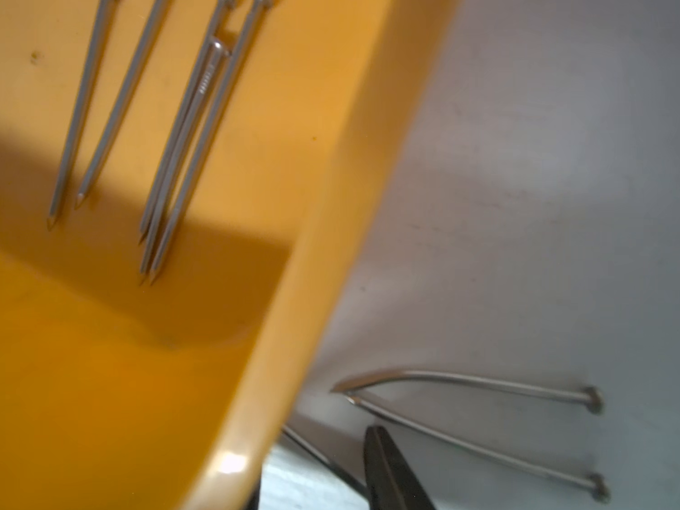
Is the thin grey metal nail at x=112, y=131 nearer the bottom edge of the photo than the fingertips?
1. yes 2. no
2
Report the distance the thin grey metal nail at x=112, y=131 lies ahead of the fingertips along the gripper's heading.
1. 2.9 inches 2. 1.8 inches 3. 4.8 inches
2
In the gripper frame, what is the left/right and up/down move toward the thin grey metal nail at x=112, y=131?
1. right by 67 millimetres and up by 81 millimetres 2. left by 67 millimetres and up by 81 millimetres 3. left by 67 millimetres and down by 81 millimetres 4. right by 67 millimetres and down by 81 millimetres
2
